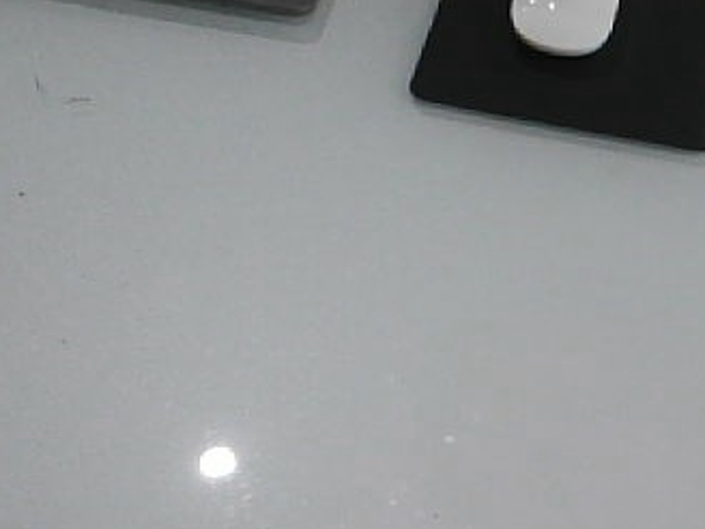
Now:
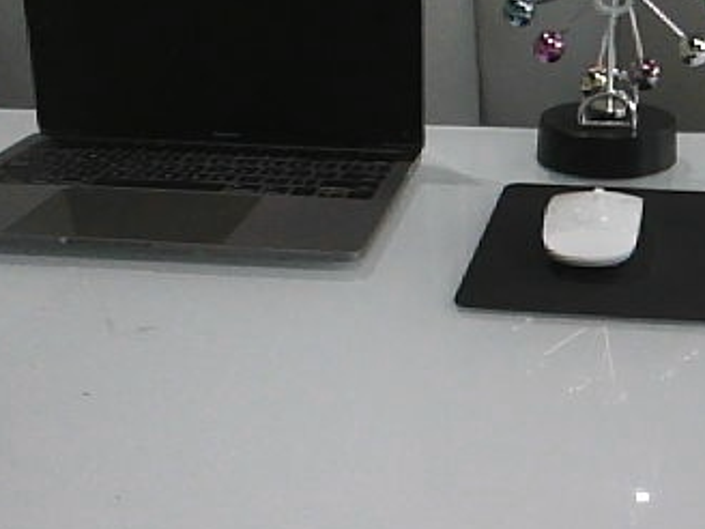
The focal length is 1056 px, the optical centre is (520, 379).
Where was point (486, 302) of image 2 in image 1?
[445, 95]
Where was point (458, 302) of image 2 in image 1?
[415, 91]
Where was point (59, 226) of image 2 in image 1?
out of view
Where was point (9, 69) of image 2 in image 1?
out of view
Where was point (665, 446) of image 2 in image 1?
[608, 315]
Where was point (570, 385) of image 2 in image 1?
[523, 224]
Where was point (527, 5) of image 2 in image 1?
out of view
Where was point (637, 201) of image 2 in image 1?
out of view
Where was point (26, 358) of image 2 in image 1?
out of view
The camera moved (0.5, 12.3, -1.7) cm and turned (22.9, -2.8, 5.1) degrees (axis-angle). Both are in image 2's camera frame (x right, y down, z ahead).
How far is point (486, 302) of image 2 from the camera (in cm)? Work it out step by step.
In image 1: (445, 95)
Lens distortion: small
With the camera's turn undone = (445, 95) rotated by (-22.9, 2.8, -5.1) degrees = (493, 530)
Disparity in y = 530 - 302 = 228 px
Pixels from centre = 530 - 379 = 151 px
Depth = (focal length * move down - pixels from centre * move ahead) / disparity = (1056 * 12.3 - 151 * (-1.7)) / 228 = (12988.8 - (-256.7)) / 228 = 13245.5 / 228 = 58.1 cm
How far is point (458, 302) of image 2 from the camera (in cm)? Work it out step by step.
In image 1: (415, 91)
Lens distortion: small
With the camera's turn undone = (415, 91) rotated by (-22.9, 2.8, -5.1) degrees = (464, 528)
Disparity in y = 528 - 302 = 226 px
Pixels from centre = 528 - 379 = 149 px
Depth = (focal length * move down - pixels from centre * move ahead) / disparity = (1056 * 12.3 - 149 * (-1.7)) / 226 = (12988.8 - (-253.3)) / 226 = 13242.1 / 226 = 58.6 cm
